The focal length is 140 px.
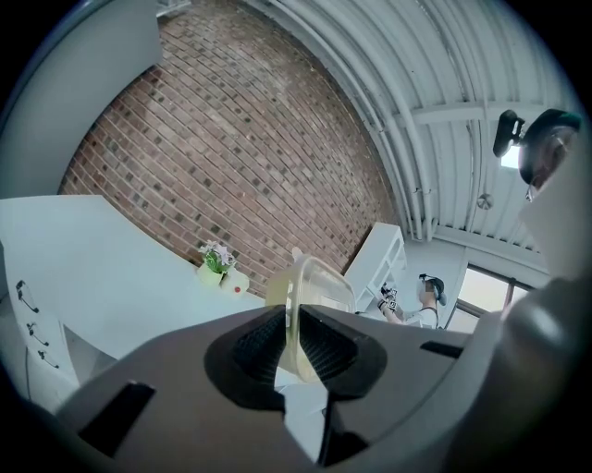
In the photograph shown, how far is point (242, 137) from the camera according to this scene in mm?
648

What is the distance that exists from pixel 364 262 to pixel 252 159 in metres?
1.193

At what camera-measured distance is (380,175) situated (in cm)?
133.1

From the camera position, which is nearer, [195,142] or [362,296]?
[195,142]

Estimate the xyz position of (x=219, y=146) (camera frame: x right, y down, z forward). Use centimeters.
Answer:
(-39.0, -47.5, 60.7)

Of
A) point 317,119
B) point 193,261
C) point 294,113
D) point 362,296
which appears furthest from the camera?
point 362,296

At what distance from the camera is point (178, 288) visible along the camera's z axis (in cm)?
42.8

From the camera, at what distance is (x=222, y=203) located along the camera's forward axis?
0.688 metres

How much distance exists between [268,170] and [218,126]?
374mm

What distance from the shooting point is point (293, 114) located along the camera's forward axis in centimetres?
74.3

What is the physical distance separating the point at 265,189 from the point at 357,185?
85.6cm

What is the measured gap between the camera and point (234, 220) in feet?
2.424

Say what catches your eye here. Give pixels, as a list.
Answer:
- container [324, 285]

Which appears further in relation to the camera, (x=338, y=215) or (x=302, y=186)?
(x=338, y=215)

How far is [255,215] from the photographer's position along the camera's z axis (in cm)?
79.3

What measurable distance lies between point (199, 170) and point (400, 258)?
6.478ft

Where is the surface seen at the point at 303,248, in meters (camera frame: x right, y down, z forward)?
(0.072, 0.091, 1.019)

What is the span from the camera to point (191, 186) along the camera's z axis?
58.8 centimetres
